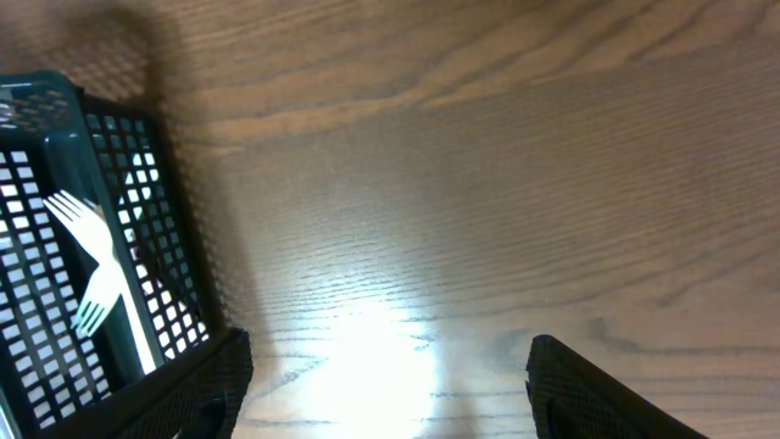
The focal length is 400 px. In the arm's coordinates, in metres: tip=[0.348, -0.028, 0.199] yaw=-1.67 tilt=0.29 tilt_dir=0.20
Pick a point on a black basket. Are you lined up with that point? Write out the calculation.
Black basket: at (95, 165)
Going straight down, the gripper lands at: (412, 222)
Error right in the picture ≈ -0.183 m
Error up in the picture ≈ 0.044 m
Picture right, in the arm's axes = (cos(yaw), sin(yaw)) = (cos(-1.67), sin(-1.67)) = (-0.099, -0.995)
Picture up, in the arm's axes = (-sin(yaw), cos(yaw)) = (0.995, -0.099)
Move = error right · picture right + error up · picture up = -0.183 · (-0.099, -0.995) + 0.044 · (0.995, -0.099) = (0.062, 0.178) m
Goal = tip + move = (0.348, -0.028) + (0.062, 0.178) = (0.410, 0.150) m
Length of the move = √(0.062² + 0.178²) = 0.188 m
Lined up (within 0.02 m)? 0.188 ≥ 0.02, so no
